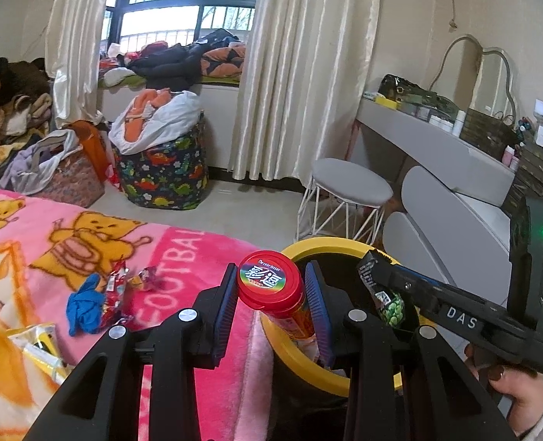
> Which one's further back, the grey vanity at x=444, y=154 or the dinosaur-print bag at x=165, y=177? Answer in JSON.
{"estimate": "dinosaur-print bag"}
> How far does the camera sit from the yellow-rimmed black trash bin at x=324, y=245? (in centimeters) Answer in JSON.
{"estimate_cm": 38.7}
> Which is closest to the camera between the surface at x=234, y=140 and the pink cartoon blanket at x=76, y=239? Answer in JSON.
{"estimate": "pink cartoon blanket at x=76, y=239"}
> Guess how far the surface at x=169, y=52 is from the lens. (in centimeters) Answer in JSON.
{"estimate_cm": 112.9}
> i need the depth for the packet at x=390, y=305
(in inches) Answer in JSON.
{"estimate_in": 6.4}
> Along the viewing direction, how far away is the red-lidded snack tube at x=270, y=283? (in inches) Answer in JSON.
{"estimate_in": 4.3}
